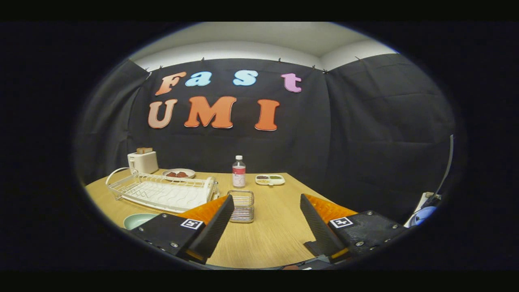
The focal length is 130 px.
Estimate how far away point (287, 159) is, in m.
0.925
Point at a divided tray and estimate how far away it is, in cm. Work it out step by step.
Location: (270, 179)
Endpoints: (255, 180), (284, 180)
Size in the image = 284 - 255 = 29 px
True size ≈ 16.3 cm
Depth = focal length · true size / size in the image = 130 · 16.3 / 29 = 73.1 cm
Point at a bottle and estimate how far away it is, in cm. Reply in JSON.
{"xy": [239, 172], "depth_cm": 57.7}
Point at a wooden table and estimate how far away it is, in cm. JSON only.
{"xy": [275, 235], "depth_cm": 27.0}
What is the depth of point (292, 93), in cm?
90.3
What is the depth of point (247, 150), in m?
0.872
